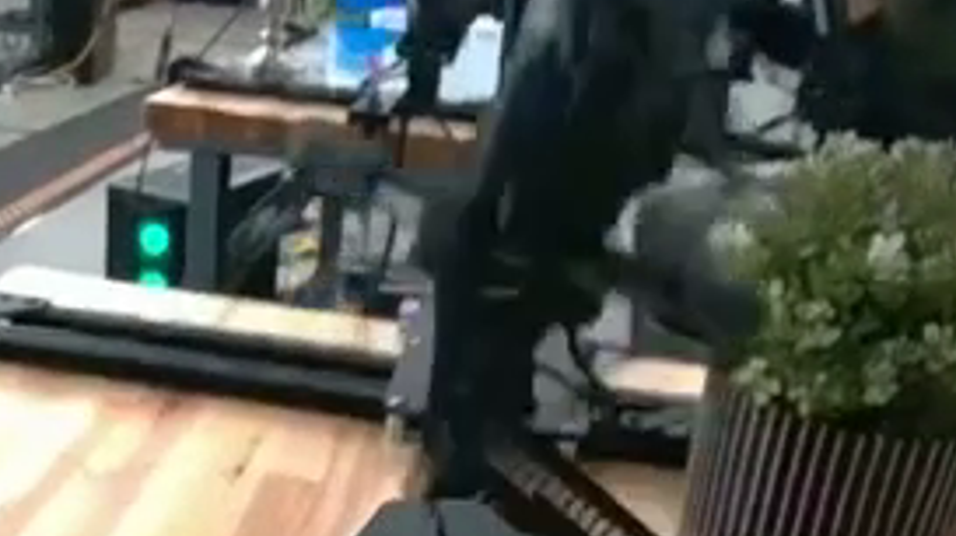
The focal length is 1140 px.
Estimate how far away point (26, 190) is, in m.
4.086
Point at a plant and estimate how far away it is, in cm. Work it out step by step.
Location: (908, 275)
Edge pixels: (887, 432), (901, 145)
Span in the image = √((901 - 887)² + (432 - 145)²) = 287 px
Real span ≈ 12.7 cm
Depth = focal length × real span / span in the image = 1140 × 12.7 / 287 = 50.4 cm
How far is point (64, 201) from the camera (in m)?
4.005
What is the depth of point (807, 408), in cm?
49.4
